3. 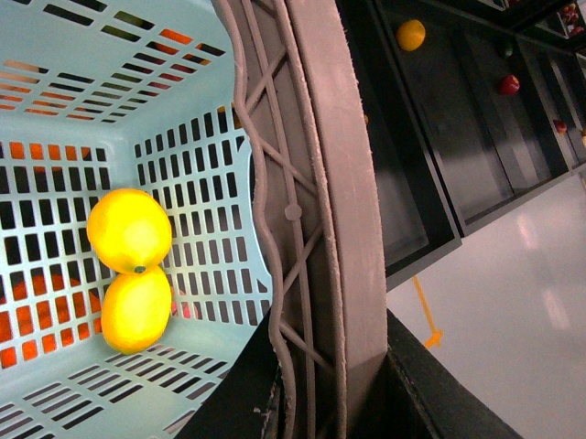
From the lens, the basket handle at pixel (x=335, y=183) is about 67 millimetres away.
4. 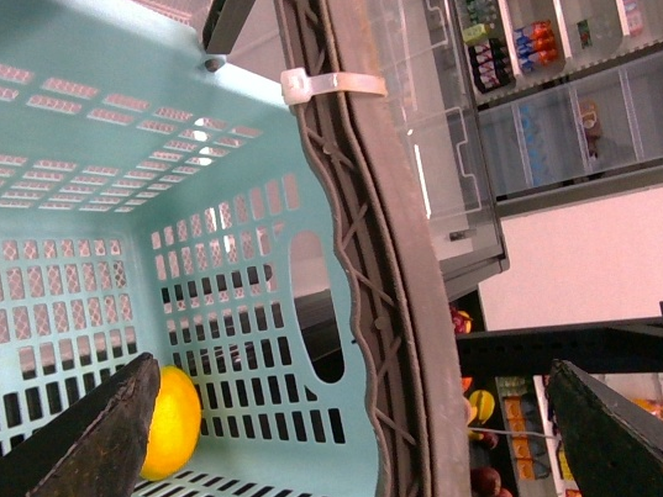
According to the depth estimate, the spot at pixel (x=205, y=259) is 383 millimetres from the camera.
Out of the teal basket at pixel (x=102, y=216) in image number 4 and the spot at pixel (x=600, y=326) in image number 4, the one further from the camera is the spot at pixel (x=600, y=326) in image number 4.
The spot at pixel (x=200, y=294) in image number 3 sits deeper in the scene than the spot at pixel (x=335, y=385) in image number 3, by 251 millimetres.
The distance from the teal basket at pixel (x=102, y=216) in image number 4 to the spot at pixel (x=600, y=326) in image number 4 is 597 millimetres.
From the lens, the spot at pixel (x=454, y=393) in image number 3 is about 64 millimetres away.
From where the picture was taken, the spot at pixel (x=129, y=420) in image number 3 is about 230 millimetres away.
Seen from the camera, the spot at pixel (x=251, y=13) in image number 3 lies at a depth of 74 millimetres.
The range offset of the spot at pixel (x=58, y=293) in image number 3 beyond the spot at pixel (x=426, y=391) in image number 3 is 227 millimetres.
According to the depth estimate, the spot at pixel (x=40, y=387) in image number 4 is 320 millimetres from the camera.
